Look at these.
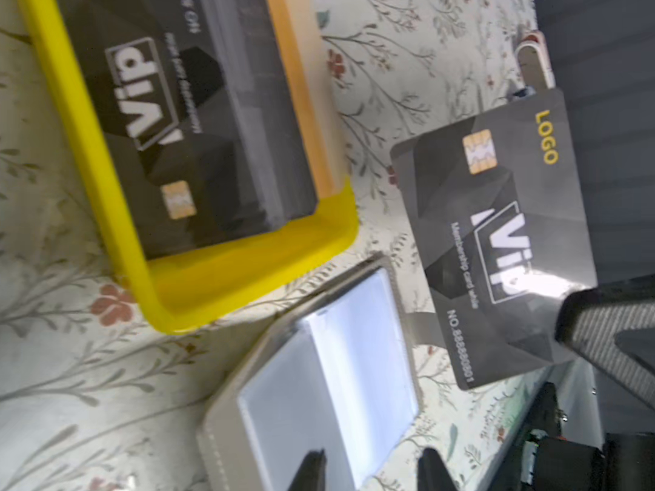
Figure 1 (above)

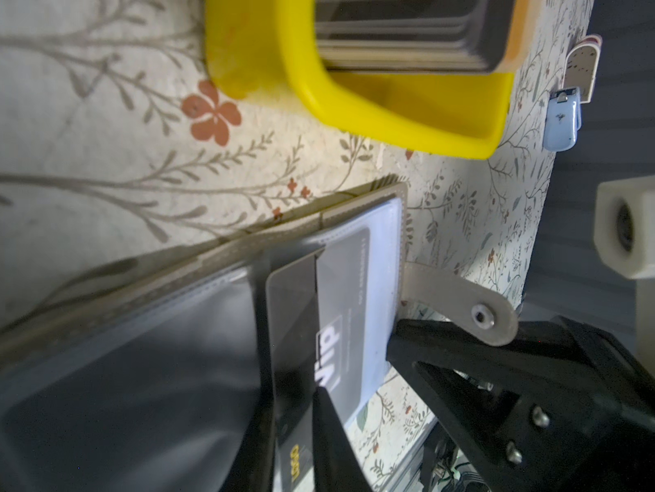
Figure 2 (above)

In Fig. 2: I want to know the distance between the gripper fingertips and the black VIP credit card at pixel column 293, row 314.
0.031 meters
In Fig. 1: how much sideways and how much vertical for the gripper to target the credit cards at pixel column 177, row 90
0.060 meters to the left; 0.069 meters up
